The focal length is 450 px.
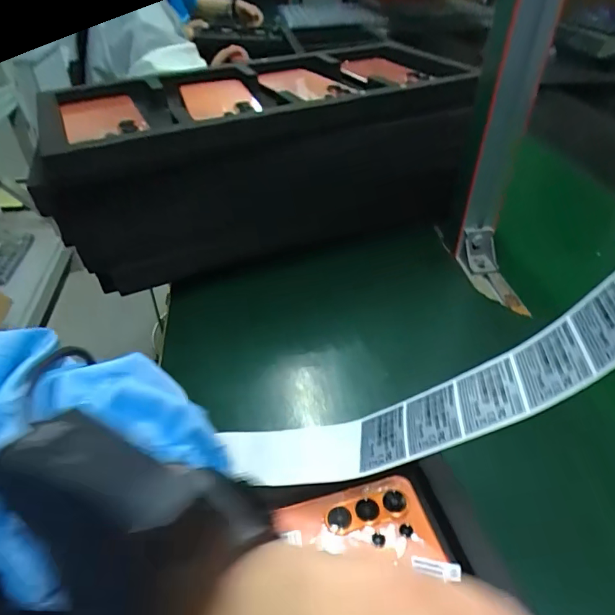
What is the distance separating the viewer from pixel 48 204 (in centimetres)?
40.8

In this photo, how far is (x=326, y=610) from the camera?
12.3 cm

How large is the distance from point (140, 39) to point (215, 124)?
480 mm

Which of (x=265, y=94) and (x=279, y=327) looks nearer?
(x=265, y=94)

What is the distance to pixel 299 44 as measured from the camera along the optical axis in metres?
1.164

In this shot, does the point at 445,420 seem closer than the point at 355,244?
Yes

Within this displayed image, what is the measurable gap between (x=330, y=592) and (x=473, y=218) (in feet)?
1.610

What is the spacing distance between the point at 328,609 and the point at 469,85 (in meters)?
0.521

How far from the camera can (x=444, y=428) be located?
0.263 meters

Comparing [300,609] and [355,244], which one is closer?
[300,609]

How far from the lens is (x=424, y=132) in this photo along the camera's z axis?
0.518 metres

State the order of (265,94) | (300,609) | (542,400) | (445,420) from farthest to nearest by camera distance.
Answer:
(265,94)
(445,420)
(542,400)
(300,609)

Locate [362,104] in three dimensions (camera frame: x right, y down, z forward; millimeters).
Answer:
(58, -212, 473)

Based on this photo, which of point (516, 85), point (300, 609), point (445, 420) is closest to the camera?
point (300, 609)

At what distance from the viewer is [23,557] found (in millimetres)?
171

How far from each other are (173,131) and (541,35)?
1.151ft

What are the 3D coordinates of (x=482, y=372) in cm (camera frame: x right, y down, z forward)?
(10.3, 3.8, 26.8)

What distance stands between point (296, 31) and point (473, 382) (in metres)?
1.120

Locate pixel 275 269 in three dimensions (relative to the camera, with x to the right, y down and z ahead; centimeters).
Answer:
(-3.8, -4.5, 54.5)

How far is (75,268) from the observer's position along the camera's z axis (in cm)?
161.2

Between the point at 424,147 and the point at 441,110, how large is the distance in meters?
0.043

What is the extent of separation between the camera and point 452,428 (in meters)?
0.259

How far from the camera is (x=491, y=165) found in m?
0.486
